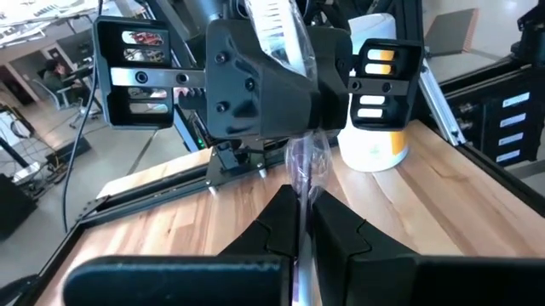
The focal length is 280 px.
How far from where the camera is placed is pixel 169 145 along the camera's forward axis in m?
3.088

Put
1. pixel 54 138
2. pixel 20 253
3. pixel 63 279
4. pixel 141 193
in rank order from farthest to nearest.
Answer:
1. pixel 54 138
2. pixel 20 253
3. pixel 141 193
4. pixel 63 279

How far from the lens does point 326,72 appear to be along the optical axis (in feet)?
0.443

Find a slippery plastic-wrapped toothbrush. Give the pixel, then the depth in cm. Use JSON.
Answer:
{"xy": [304, 166], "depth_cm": 9.8}

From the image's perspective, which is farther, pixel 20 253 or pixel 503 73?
pixel 20 253

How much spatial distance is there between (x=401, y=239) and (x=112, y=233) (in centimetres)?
52.8

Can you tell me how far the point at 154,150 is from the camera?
10.364 feet

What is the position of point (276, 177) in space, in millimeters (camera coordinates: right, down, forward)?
(4, 41, 514)

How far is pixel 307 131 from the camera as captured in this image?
0.099 meters

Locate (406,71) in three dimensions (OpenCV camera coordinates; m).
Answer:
(0.084, -0.053, 0.174)

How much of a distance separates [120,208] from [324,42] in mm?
586

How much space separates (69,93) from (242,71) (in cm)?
548.1

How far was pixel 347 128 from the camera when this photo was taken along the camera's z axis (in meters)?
0.414

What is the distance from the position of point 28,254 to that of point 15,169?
1791mm

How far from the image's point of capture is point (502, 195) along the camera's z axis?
1.065 ft

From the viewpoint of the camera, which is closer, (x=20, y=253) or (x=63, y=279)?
(x=63, y=279)

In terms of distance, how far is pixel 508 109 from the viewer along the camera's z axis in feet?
1.614

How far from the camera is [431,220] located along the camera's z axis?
0.332 m
